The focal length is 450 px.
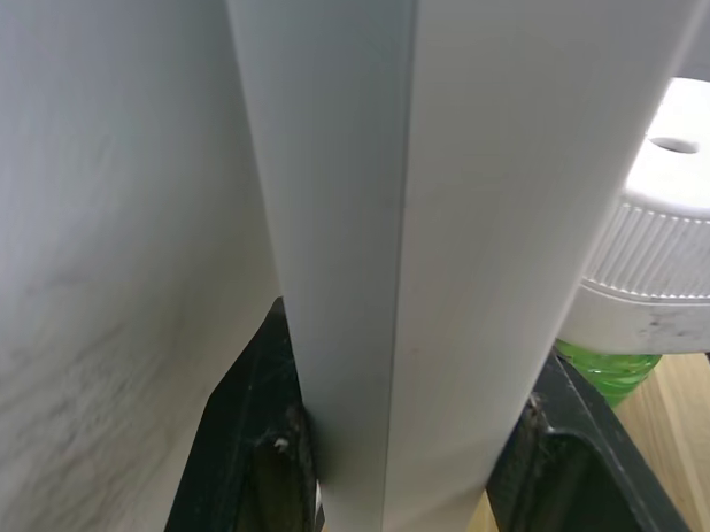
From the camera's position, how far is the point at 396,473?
0.213 ft

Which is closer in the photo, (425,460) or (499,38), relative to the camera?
(499,38)

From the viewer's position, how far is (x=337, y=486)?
72 millimetres

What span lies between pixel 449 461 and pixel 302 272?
0.116ft

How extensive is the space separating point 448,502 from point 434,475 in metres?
0.011

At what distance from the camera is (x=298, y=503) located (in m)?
0.065

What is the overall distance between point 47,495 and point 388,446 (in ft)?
0.178

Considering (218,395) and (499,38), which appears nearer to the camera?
(499,38)

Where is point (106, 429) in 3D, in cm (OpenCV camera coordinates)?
(-4.3, 2.8, 7.8)

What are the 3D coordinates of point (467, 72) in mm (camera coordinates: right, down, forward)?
(9, -15, 35)

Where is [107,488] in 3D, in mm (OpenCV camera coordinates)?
(-44, 40, 80)

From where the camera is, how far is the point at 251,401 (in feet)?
0.201

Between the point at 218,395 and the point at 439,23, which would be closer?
the point at 439,23

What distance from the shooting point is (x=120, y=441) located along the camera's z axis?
0.267ft

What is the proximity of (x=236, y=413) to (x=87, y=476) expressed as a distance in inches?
1.44

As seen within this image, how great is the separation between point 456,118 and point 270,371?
0.044 metres

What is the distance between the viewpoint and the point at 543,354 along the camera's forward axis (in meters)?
0.056

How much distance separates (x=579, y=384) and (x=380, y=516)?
3.8cm

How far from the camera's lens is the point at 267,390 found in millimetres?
62

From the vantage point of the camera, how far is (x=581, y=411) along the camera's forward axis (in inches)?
2.36

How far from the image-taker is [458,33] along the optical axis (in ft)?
0.109
